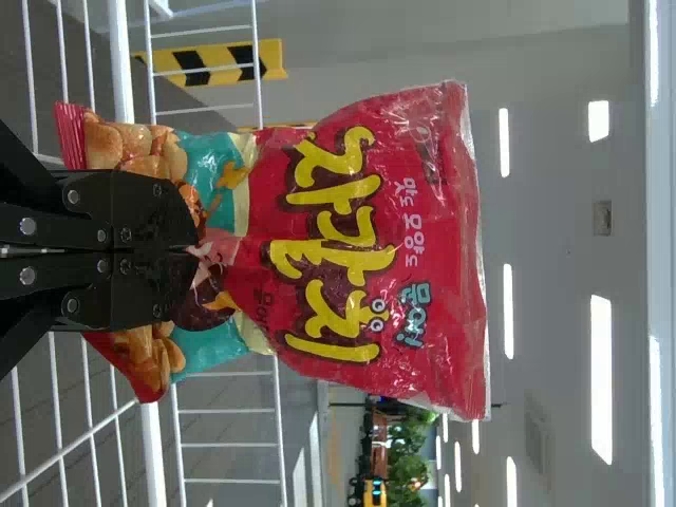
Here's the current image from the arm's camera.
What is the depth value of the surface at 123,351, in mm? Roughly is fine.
Around 201 mm

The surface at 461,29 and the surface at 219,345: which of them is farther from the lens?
The surface at 461,29

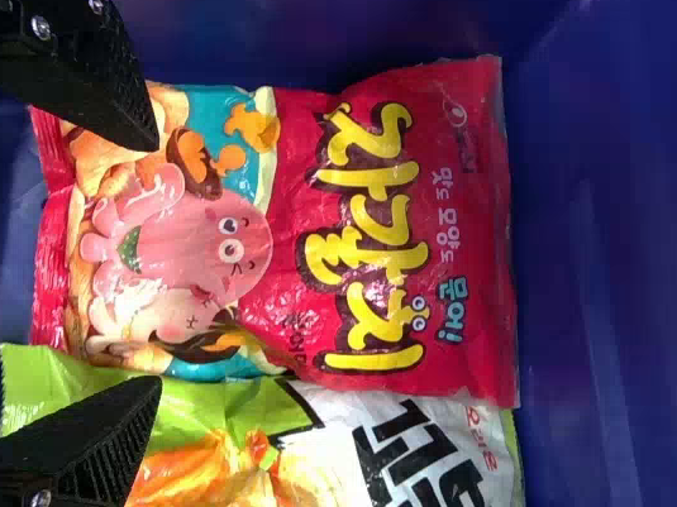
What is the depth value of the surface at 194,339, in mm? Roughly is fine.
Around 218 mm

